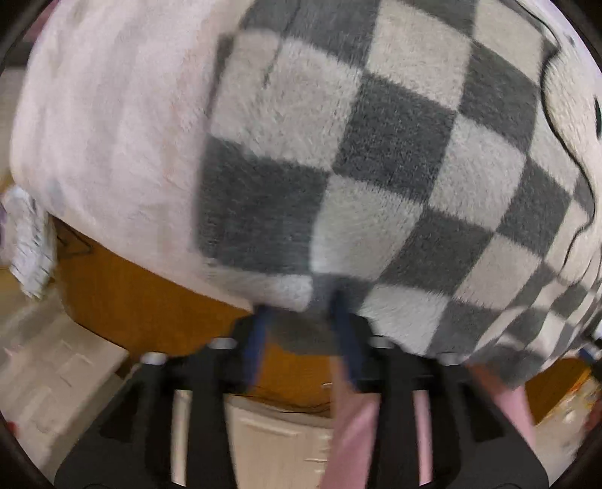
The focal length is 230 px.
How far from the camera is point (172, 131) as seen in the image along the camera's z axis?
0.07 metres

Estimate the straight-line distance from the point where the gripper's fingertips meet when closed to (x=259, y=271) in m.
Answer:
0.04

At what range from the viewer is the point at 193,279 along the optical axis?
11.4 centimetres

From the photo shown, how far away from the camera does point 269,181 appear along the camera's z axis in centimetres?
8.3

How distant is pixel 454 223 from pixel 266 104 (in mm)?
91

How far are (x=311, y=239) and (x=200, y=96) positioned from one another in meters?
0.07

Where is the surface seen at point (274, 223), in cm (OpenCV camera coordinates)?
(-1.1, -0.7, 9.2)

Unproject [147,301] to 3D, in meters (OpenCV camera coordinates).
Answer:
(-0.724, 0.276, 0.886)

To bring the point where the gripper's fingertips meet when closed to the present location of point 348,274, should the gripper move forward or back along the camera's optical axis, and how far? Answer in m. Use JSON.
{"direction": "back", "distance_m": 0.029}

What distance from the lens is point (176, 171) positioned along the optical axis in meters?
0.08

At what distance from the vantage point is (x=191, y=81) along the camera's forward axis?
0.06 meters

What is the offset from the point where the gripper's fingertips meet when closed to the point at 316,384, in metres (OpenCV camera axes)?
(0.080, 0.722, 0.931)

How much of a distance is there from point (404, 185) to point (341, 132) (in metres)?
0.03

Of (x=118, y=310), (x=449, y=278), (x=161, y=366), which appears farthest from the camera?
(x=118, y=310)

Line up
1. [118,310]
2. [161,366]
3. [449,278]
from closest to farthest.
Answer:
[161,366] < [449,278] < [118,310]

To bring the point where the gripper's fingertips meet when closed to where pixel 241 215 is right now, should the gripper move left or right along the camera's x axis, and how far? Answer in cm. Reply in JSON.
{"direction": "left", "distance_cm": 2.4}

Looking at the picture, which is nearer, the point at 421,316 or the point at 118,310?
the point at 421,316

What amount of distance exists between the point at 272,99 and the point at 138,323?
131.5cm

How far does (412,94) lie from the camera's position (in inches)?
2.55

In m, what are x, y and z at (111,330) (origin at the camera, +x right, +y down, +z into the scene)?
(-1.202, 0.560, 1.015)

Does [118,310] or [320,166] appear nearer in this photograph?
[320,166]

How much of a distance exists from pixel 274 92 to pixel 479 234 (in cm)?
10.8

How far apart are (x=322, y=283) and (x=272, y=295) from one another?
2.5cm

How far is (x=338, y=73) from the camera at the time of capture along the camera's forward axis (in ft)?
0.21

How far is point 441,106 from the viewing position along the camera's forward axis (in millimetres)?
65

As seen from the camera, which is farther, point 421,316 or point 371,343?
point 421,316

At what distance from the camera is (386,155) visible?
0.08m
